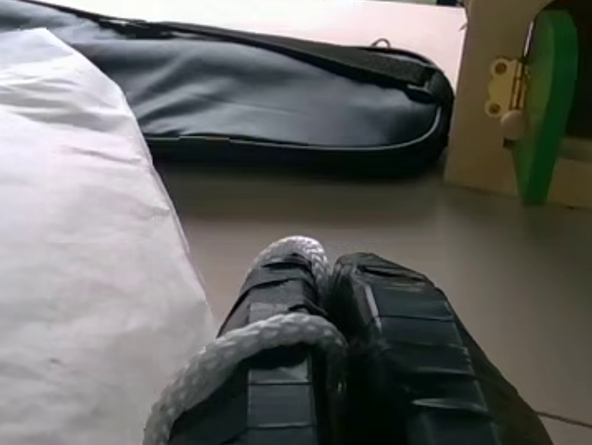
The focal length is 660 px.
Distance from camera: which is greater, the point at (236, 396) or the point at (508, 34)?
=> The point at (508, 34).
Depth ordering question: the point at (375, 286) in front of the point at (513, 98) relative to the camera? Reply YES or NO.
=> YES.
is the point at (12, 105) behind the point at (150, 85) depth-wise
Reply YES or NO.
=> NO.
